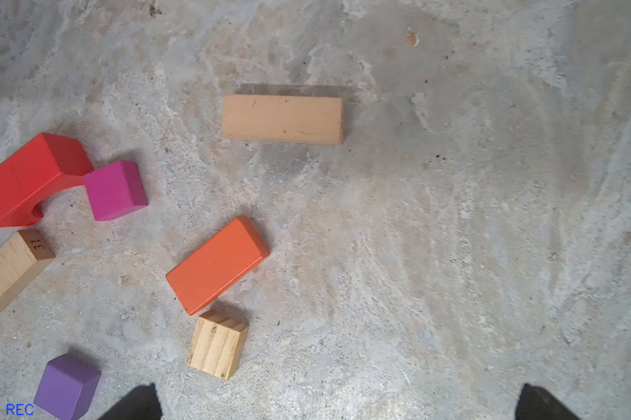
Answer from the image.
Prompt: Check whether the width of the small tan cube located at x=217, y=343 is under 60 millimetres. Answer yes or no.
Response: yes

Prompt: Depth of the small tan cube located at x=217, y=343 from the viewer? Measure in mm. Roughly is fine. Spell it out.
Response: two hundred twenty-six millimetres

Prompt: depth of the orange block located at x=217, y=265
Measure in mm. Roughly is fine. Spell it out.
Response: two hundred twenty-six millimetres

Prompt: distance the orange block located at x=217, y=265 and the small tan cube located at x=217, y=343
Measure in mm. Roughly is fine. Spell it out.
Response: forty-five millimetres

